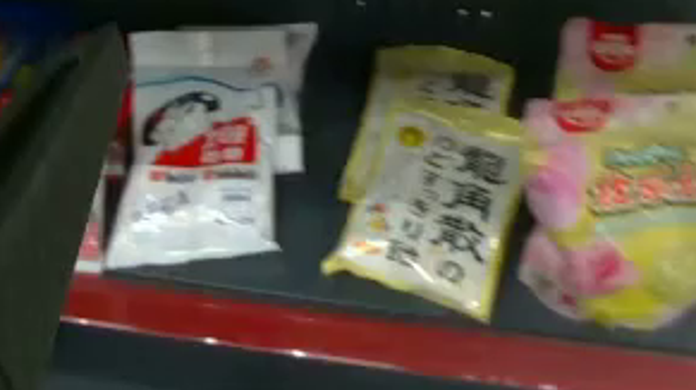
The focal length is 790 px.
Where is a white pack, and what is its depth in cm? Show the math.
Pixel: (199, 197)
Opposite edges: (133, 145), (274, 152)
Apparent span = sqrt((274 - 133)**2 + (152 - 145)**2) = 141 px
True span ~ 12.1 cm
Depth = focal length * true span / apparent span = 790 * 12.1 / 141 = 67.8 cm
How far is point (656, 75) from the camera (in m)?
0.533
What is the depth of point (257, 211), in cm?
64.9
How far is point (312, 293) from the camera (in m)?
0.619
